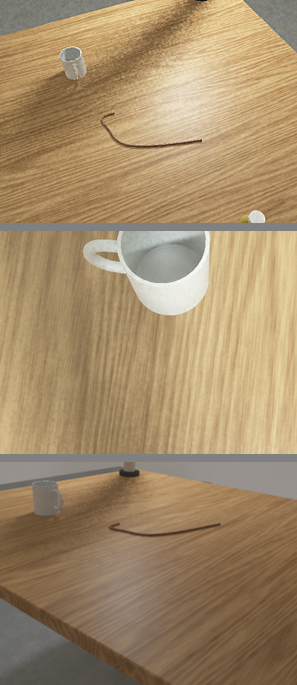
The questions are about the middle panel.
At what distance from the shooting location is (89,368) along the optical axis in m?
0.430

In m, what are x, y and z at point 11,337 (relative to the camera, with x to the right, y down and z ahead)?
(-0.132, -0.005, 0.445)

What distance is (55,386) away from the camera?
1.412ft

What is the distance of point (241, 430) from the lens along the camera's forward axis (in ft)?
1.318

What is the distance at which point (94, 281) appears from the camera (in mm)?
446

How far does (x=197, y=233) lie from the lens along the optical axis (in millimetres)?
385

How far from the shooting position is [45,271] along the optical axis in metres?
0.455

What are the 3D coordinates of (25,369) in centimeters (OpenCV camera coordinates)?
(-11.7, 2.5, 43.7)

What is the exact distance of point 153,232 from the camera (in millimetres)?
411

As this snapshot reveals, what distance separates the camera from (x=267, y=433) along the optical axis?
0.398m

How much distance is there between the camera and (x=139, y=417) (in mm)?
415

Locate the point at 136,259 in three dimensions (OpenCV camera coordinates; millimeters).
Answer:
(-11, -77, 424)
